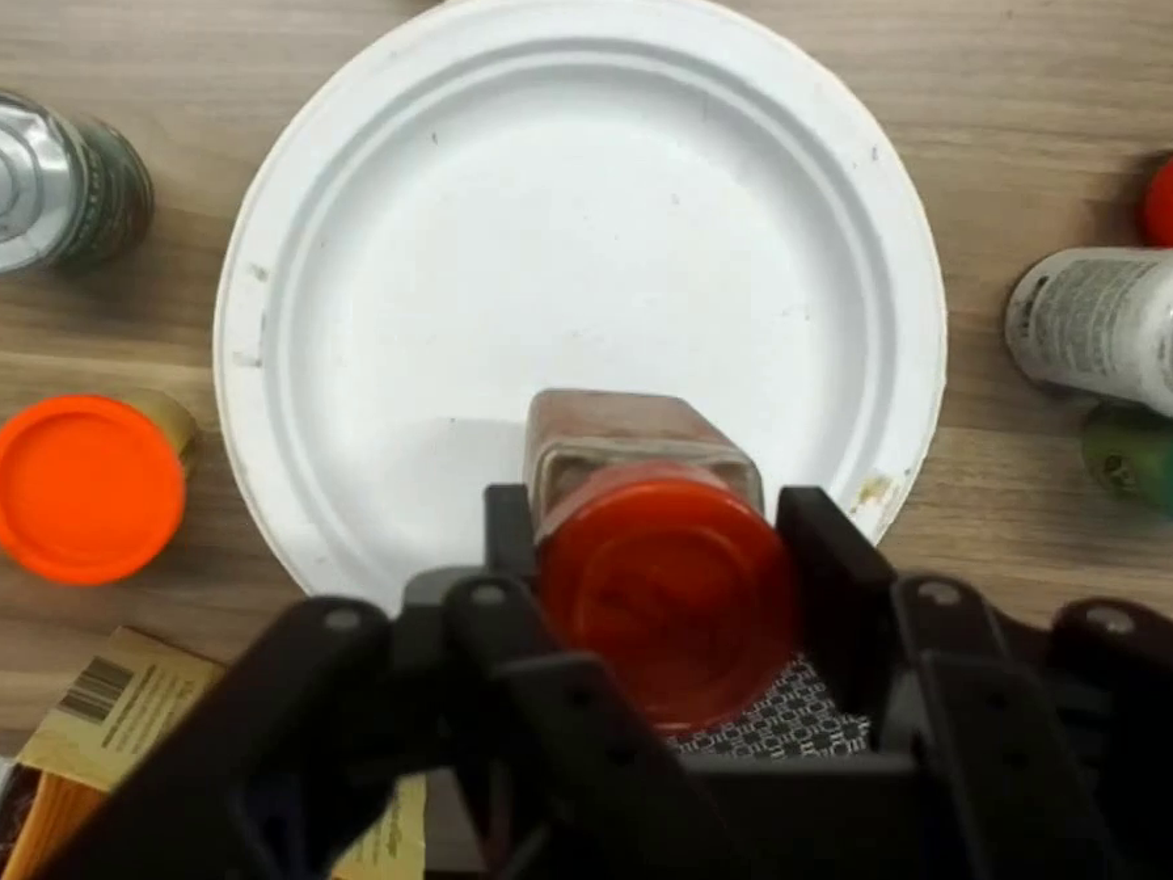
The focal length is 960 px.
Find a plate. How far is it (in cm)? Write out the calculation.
Pixel: (579, 200)
Edge pixels: (214, 334), (927, 226)
Size in pixels = √((927 − 214)² + (334 − 226)²) = 721 px
Actual size ≈ 21.2 cm
Distance from the camera = focal length × actual size ÷ size in pixels = 960 × 21.2 ÷ 721 = 28.2 cm
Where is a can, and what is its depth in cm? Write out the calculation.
Pixel: (15, 182)
Edge pixels: (19, 96), (19, 269)
Size in pixels = 269 − 96 = 173 px
Actual size ≈ 4.0 cm
Distance from the camera = focal length × actual size ÷ size in pixels = 960 × 4.0 ÷ 173 = 22.2 cm
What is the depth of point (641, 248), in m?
0.301
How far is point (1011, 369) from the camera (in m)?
0.315
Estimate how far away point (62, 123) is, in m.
0.236
